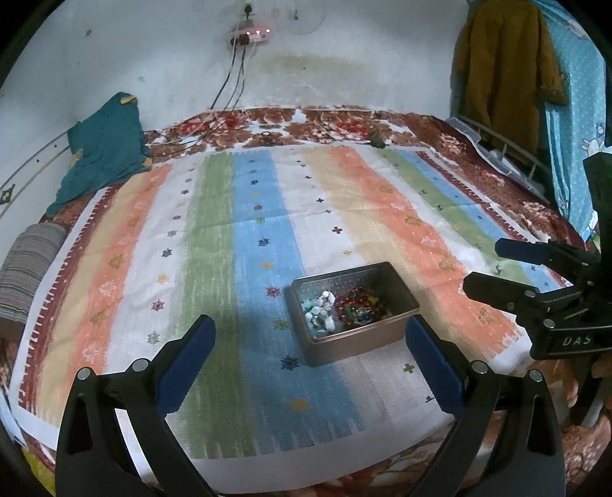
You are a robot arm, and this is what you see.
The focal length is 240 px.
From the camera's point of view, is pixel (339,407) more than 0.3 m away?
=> no
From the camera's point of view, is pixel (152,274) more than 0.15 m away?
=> yes
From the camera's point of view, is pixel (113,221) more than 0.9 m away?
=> no
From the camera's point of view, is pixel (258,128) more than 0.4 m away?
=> yes
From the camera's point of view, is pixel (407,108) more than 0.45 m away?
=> yes
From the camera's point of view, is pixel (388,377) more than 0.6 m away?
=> no
